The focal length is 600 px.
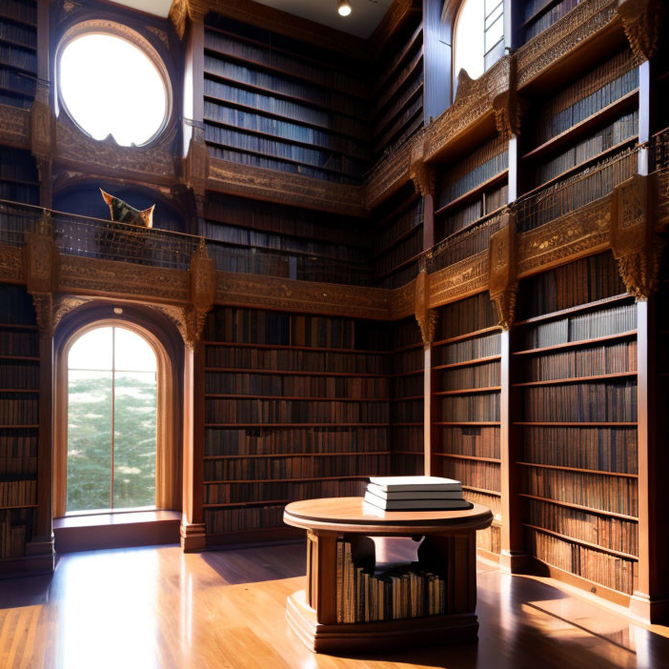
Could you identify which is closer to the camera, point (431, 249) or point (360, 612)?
point (360, 612)

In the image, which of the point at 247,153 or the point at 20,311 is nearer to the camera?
the point at 20,311

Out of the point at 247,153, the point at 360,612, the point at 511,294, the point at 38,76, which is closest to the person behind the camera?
the point at 360,612

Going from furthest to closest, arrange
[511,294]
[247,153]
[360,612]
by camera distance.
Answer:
[247,153]
[511,294]
[360,612]

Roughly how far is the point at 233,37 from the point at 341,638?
702 cm

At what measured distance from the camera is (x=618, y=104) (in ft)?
15.4

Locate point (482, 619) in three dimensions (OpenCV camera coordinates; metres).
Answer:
(0.99, 1.91, 4.05)

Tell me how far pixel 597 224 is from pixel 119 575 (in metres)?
4.92

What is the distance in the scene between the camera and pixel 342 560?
3484 mm

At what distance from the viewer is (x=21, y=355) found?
6.06 meters

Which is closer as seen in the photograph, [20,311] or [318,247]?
[20,311]

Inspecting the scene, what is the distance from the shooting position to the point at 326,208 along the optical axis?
786 centimetres

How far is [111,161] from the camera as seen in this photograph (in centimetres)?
688

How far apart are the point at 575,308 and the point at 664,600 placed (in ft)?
7.17

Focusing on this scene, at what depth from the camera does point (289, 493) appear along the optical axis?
7038 mm

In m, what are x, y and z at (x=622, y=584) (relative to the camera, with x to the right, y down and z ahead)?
(2.09, 1.81, 4.38)

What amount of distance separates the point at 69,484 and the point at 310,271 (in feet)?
12.3

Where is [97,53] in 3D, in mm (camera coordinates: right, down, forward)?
(-2946, -3493, 7469)

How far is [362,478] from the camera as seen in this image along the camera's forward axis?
7.39 m

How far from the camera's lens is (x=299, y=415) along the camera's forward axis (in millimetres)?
7138

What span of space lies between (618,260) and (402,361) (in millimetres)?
3527

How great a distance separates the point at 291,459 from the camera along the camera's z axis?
705 centimetres

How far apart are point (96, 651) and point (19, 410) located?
3.14m
